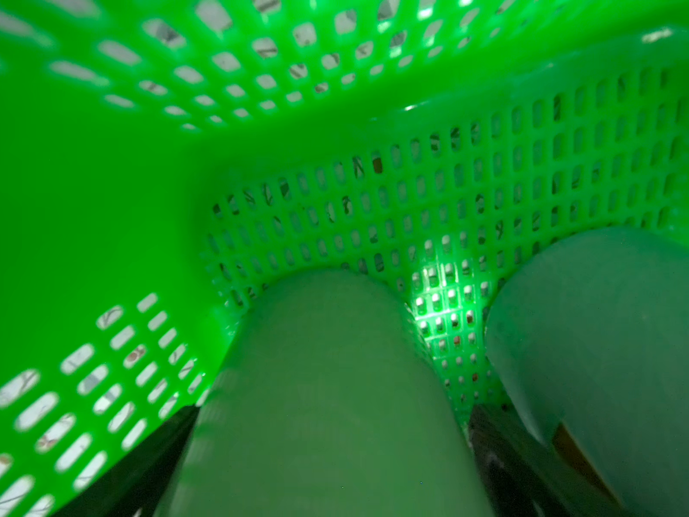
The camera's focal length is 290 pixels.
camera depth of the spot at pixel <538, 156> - 9.7 centimetres
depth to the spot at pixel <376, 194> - 10.2 centimetres
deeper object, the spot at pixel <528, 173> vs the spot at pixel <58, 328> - the spot at pixel <528, 173>
